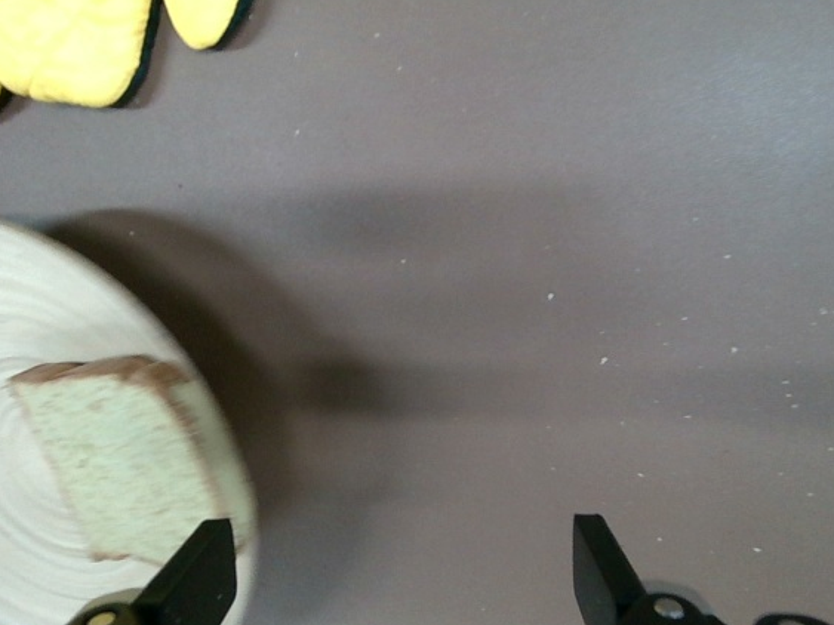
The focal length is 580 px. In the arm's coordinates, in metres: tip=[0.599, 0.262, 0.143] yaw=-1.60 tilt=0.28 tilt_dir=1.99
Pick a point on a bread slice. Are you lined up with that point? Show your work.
Bread slice: at (134, 434)
Going straight down, the gripper lands at: (486, 370)
Gap right in the picture ~ -0.147 m
Gap up in the picture ~ -0.013 m
Picture right, in the arm's axes = (cos(yaw), sin(yaw)) = (cos(-1.60), sin(-1.60)) = (-0.029, -1.000)
Picture up, in the arm's axes = (-sin(yaw), cos(yaw)) = (1.000, -0.029)
Move = gap right * picture right + gap up * picture up = -0.147 * (-0.029, -1.000) + (-0.013) * (1.000, -0.029) = (-0.009, 0.147) m
New position = tip + move = (0.599, 0.262) + (-0.009, 0.147) = (0.590, 0.409) m
Distance to move = sqrt((-0.009)**2 + 0.147**2) = 0.147 m
Lined up (within 0.02 m)? 0.147 >= 0.02, so no
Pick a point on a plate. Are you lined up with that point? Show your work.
Plate: at (39, 304)
Going straight down, the gripper lands at: (486, 370)
Gap right in the picture ~ -0.236 m
Gap up in the picture ~ 0.034 m
Picture right, in the arm's axes = (cos(yaw), sin(yaw)) = (cos(-1.60), sin(-1.60)) = (-0.029, -1.000)
Picture up, in the arm's axes = (-sin(yaw), cos(yaw)) = (1.000, -0.029)
Move = gap right * picture right + gap up * picture up = -0.236 * (-0.029, -1.000) + 0.034 * (1.000, -0.029) = (0.041, 0.235) m
New position = tip + move = (0.599, 0.262) + (0.041, 0.235) = (0.640, 0.497) m
Distance to move = sqrt(0.041**2 + 0.235**2) = 0.239 m
Lined up (within 0.02 m)? 0.239 >= 0.02, so no
